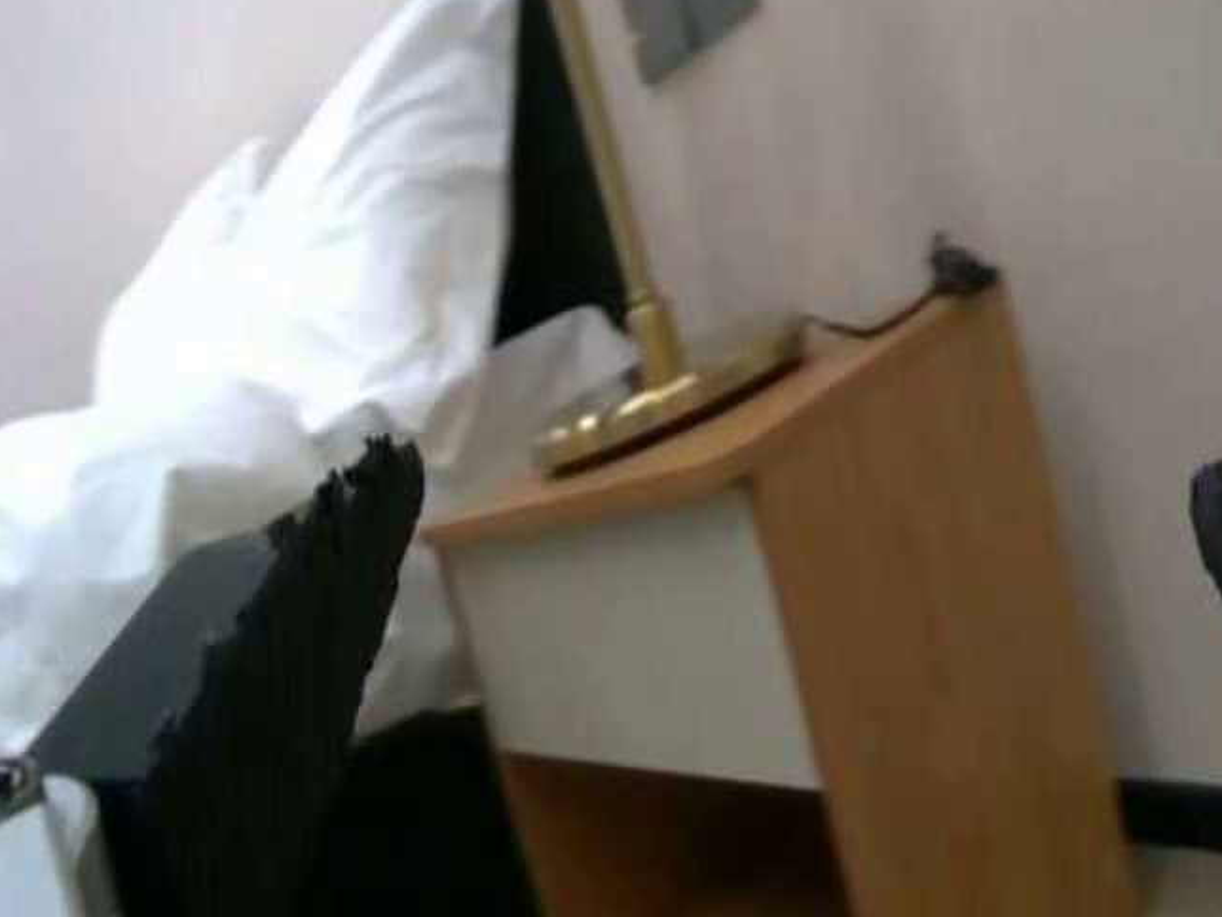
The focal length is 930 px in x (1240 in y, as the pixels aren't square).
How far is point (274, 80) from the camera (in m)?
1.459
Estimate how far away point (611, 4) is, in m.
1.007
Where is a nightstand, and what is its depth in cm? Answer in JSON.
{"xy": [782, 655], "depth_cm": 52.5}
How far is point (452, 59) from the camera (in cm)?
101.2
